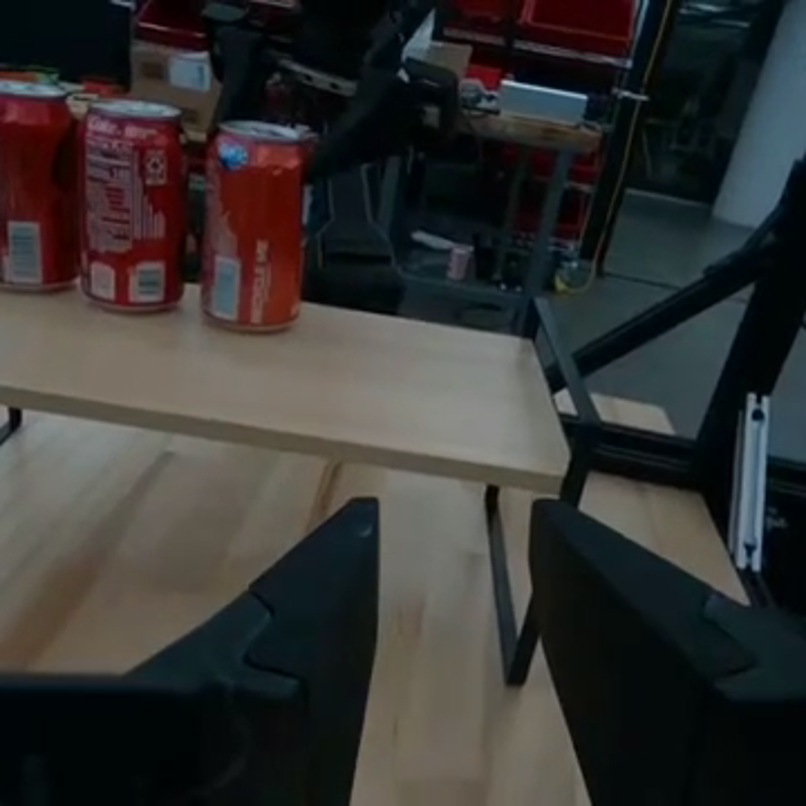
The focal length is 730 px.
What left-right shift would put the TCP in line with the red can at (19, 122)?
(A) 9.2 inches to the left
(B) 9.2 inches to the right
A
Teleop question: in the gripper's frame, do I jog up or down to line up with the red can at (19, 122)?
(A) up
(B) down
A
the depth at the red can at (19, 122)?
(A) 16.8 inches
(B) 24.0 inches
A
